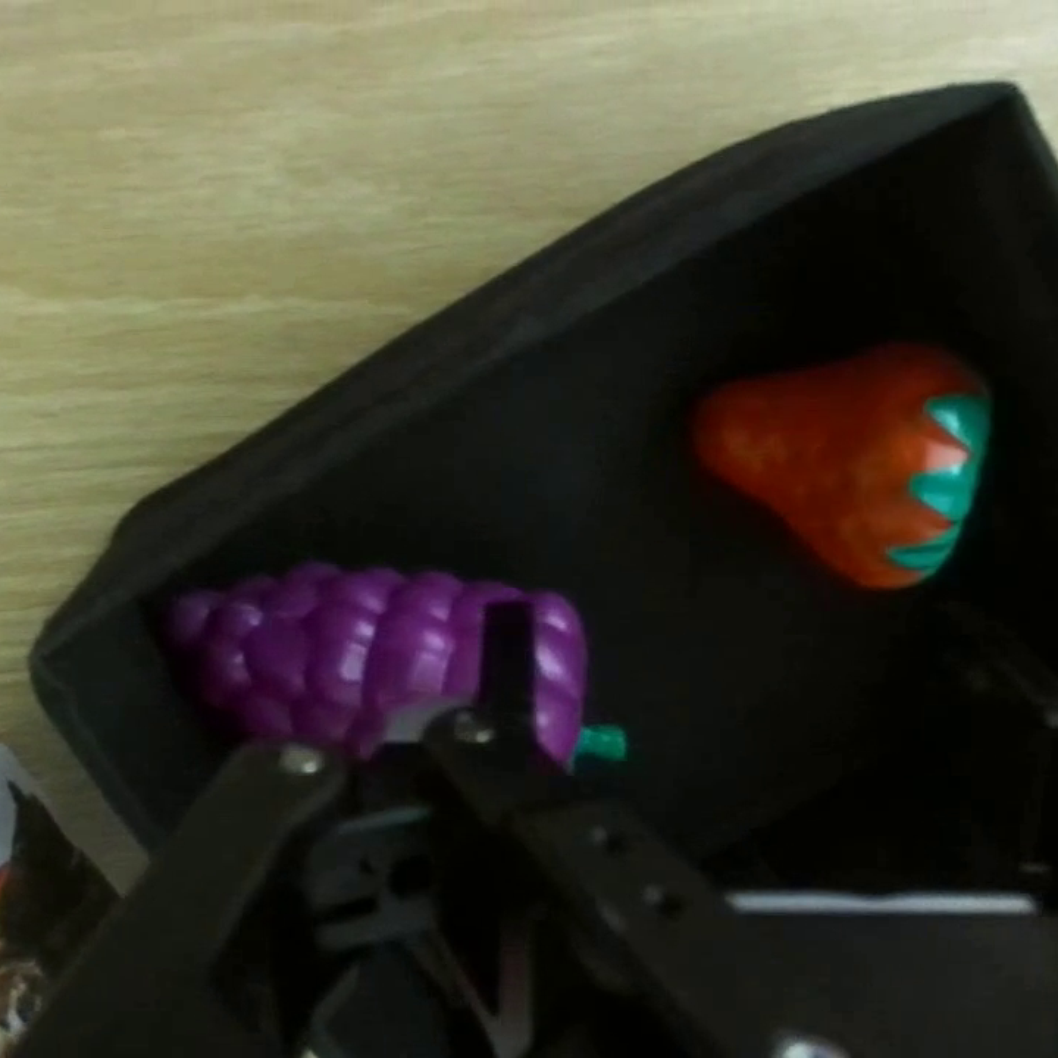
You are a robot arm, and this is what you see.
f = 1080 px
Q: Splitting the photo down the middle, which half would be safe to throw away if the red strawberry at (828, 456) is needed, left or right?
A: left
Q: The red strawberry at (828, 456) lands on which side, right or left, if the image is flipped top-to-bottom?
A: right
